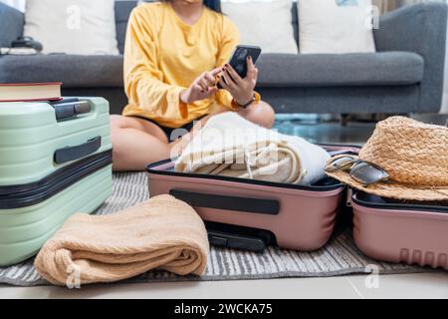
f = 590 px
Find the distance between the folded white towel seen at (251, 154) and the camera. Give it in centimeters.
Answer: 116.9 cm
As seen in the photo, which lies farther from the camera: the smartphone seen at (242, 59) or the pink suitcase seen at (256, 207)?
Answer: the smartphone
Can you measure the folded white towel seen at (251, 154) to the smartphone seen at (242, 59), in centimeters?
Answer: 52.4 cm
